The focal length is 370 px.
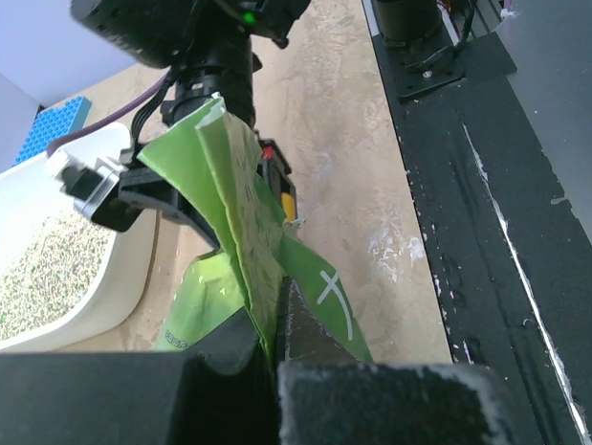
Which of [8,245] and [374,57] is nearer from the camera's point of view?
[374,57]

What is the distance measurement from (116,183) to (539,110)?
355 mm

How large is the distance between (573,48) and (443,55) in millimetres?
114

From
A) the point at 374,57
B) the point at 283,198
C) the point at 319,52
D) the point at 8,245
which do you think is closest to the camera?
the point at 283,198

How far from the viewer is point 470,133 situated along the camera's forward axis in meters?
0.342

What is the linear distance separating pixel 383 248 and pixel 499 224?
0.312ft

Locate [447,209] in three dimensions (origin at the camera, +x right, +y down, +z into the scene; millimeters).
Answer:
(131, -12, 321)

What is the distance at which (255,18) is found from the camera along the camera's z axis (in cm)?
25.7

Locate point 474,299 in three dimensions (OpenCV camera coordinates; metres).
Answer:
(0.136, 0.058, 0.278)

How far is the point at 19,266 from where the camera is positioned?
1.801ft

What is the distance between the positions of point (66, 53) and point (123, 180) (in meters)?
0.698

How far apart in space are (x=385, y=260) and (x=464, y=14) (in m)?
0.309

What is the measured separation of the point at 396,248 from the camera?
32.7 centimetres

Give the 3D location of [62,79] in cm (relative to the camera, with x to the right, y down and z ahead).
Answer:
(-50.0, -30.5, 80.0)

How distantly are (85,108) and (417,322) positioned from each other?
710mm

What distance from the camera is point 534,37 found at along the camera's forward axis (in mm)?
362

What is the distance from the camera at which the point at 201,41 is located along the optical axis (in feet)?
0.844

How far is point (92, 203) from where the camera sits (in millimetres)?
265

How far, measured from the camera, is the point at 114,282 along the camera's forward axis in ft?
1.212

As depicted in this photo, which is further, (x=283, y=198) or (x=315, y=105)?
(x=315, y=105)

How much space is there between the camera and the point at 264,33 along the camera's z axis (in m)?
0.272

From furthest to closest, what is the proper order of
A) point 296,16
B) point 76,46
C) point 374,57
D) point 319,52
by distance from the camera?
point 76,46 > point 319,52 > point 374,57 > point 296,16
